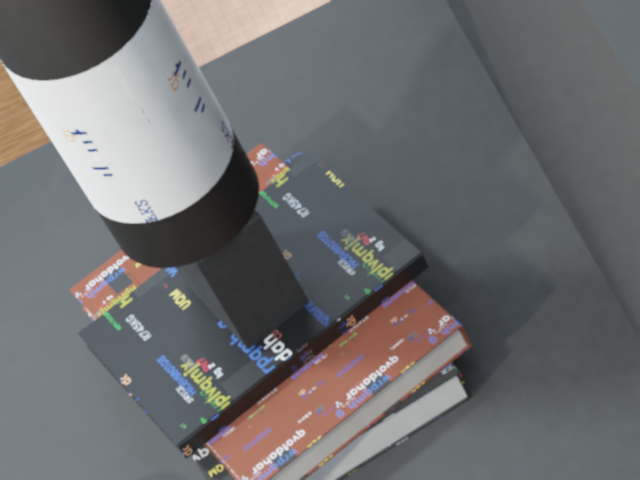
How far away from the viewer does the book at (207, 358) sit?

142cm

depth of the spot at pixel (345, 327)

141cm

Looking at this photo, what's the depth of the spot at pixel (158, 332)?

144cm

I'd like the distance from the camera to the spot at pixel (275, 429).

138cm

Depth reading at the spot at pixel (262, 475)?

136cm

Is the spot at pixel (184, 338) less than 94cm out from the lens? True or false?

False

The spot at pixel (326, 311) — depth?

141cm

